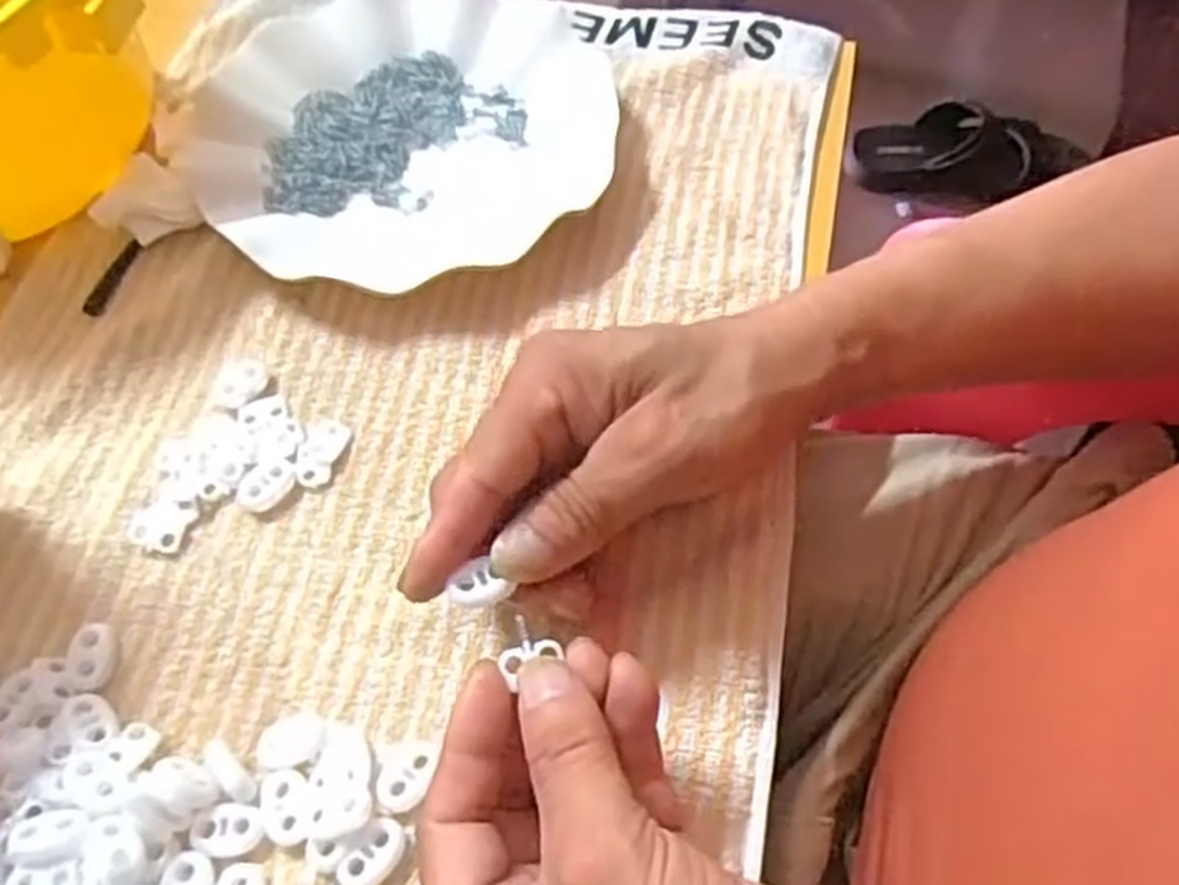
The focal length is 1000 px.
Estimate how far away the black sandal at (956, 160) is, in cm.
109.8
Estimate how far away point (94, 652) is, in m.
0.33
